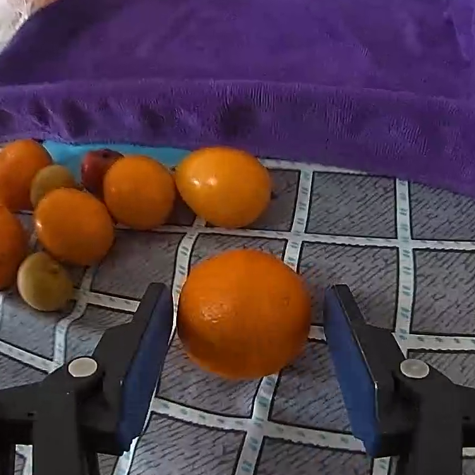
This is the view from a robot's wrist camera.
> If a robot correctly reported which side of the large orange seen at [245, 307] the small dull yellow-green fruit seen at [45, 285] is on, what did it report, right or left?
Left
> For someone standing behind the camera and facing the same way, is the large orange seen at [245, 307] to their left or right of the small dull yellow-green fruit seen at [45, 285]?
Right
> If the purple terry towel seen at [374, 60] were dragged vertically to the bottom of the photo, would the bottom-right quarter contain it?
Yes
